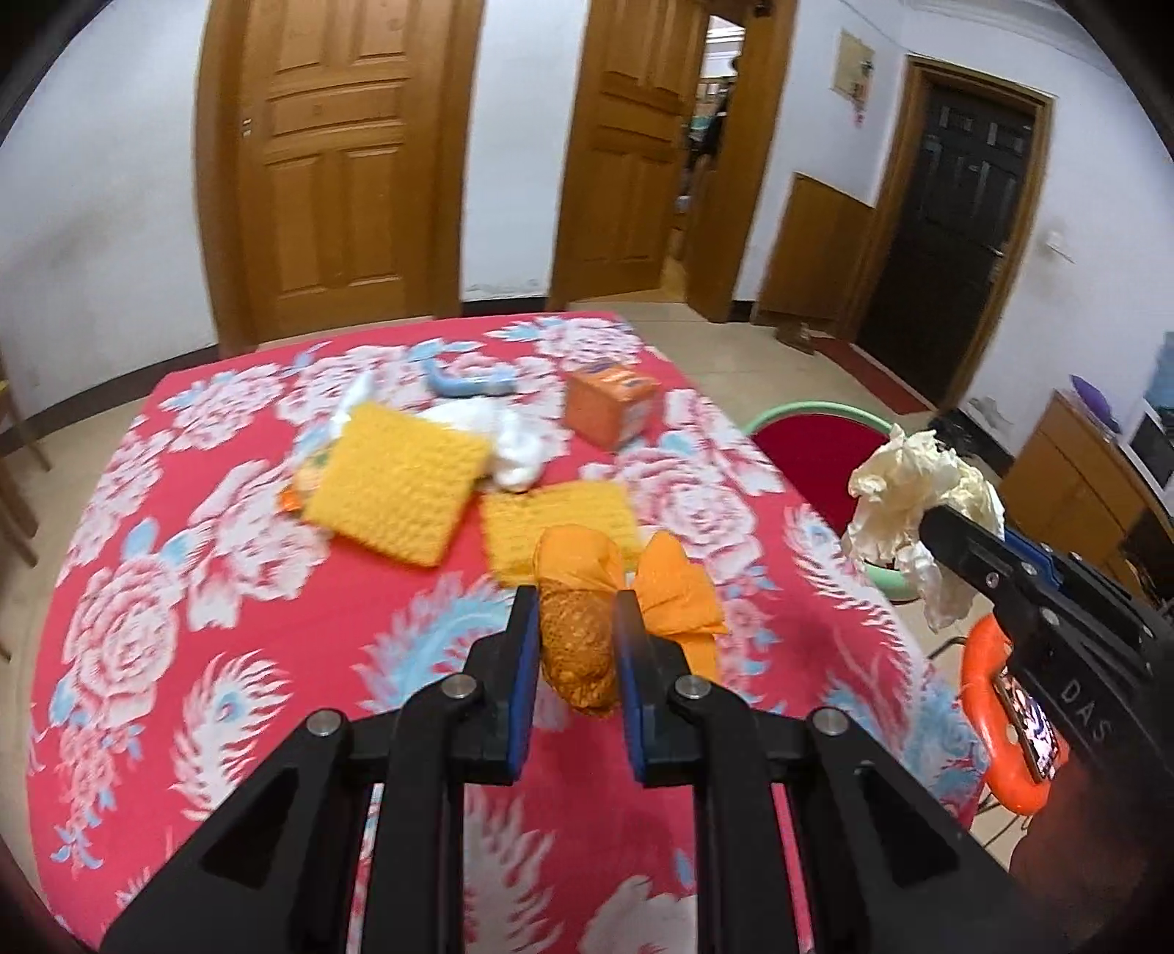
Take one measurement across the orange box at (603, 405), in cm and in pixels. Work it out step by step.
True span ≈ 5.8 cm
Opposite edges: (586, 441), (624, 365)
Span in pixels = √((624 − 586)² + (441 − 365)²) = 85 px
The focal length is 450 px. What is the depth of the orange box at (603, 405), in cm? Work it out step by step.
Distance from the camera = focal length × true span / span in pixels = 450 × 5.8 / 85 = 30.7 cm
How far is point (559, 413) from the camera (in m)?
0.34
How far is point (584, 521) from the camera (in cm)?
23.2
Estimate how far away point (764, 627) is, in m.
0.21
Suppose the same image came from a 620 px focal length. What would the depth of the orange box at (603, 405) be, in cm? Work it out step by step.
Distance from the camera = focal length × true span / span in pixels = 620 × 5.8 / 85 = 42.3 cm
